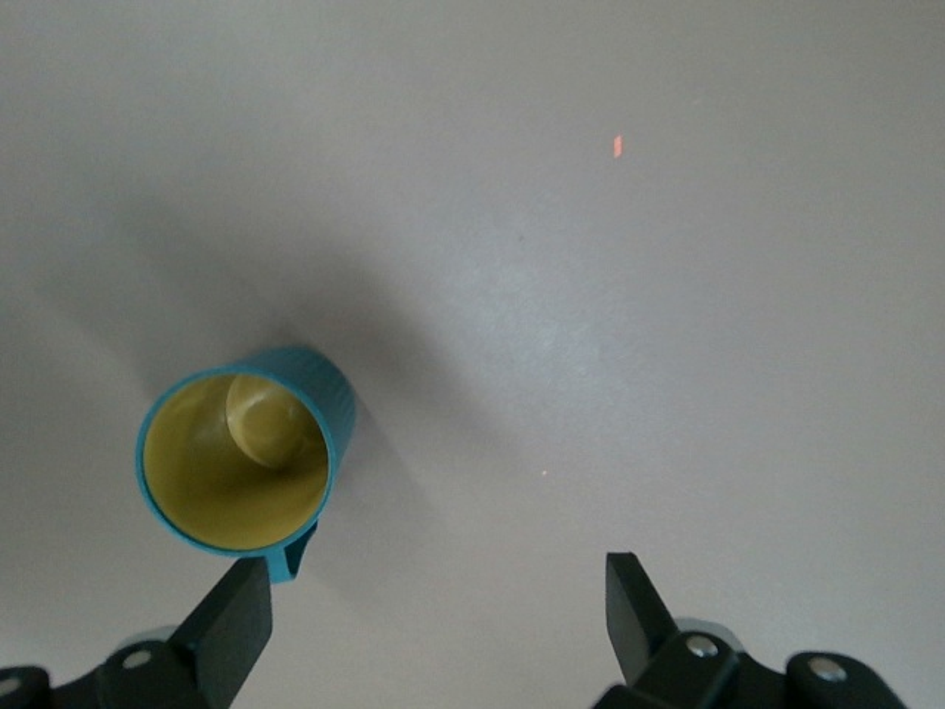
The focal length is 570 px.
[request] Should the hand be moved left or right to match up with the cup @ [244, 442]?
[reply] left
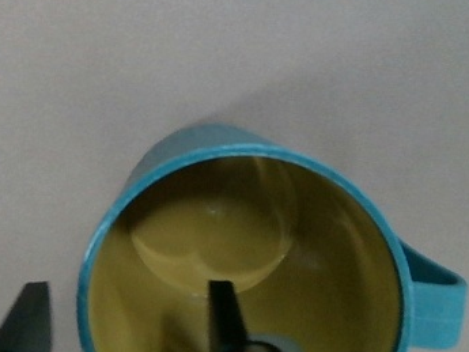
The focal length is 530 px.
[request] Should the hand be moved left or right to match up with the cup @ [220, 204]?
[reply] right
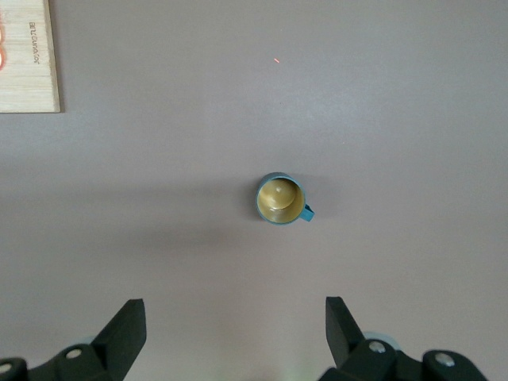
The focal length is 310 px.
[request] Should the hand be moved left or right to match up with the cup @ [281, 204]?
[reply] right
